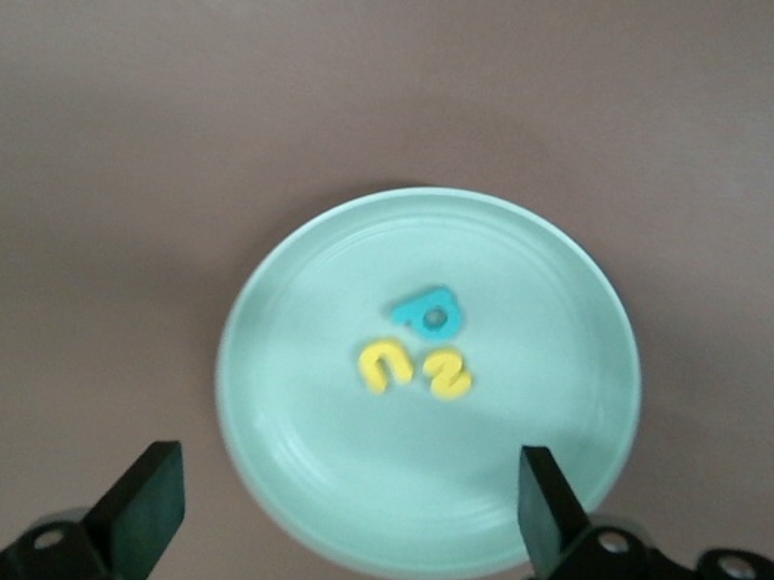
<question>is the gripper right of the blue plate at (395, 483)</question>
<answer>nope</answer>
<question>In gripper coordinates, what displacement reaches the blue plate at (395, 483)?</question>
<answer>right: 0.013 m, down: 0.080 m, forward: 0.131 m</answer>
